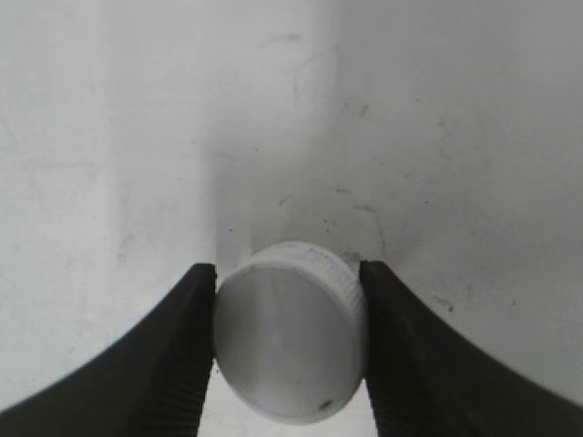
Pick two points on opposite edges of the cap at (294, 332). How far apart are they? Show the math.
Physical size ≈ 3.6 cm
Edge pixels: (214, 332), (365, 332)
Size in pixels = 365 - 214 = 151 px
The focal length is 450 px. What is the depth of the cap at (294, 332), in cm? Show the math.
Depth = focal length · physical size / size in pixels = 450 · 3.6 / 151 = 10.7 cm
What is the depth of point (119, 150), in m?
0.134
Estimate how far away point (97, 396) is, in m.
0.065
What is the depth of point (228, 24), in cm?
12.1
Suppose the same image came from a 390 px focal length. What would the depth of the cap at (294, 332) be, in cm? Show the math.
Depth = focal length · physical size / size in pixels = 390 · 3.6 / 151 = 9.3 cm
